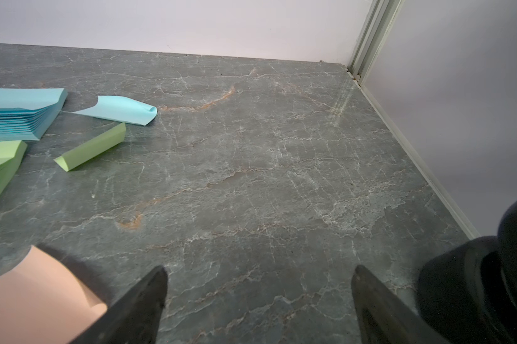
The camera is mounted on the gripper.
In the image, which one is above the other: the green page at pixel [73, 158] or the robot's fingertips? the green page at pixel [73, 158]
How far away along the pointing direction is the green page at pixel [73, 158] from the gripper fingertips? 11.3 cm
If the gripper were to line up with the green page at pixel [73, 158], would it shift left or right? left
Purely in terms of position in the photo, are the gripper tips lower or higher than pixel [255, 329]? higher
